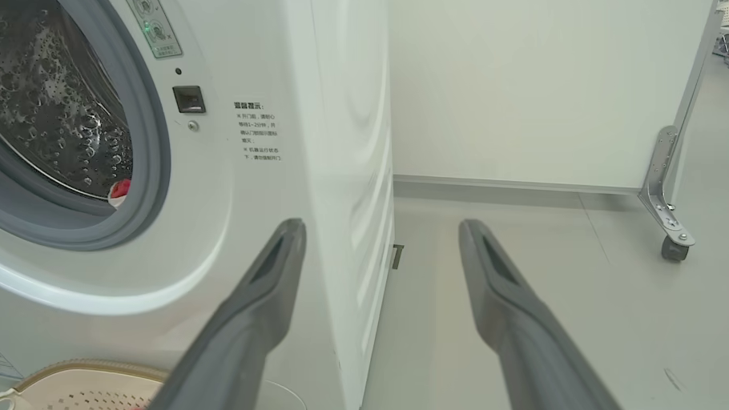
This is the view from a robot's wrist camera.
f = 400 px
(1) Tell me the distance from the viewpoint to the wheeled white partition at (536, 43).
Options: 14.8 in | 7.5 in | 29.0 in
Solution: 29.0 in
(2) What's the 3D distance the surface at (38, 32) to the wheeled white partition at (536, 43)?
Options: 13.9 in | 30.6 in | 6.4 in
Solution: 30.6 in
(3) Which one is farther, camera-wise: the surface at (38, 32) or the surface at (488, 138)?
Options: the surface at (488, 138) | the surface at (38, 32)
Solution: the surface at (488, 138)
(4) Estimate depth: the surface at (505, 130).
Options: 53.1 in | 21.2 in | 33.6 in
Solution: 33.6 in
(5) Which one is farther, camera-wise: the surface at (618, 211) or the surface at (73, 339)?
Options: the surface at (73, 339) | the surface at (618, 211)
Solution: the surface at (618, 211)
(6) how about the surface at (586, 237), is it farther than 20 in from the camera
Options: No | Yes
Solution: Yes
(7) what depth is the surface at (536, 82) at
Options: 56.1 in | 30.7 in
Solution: 30.7 in
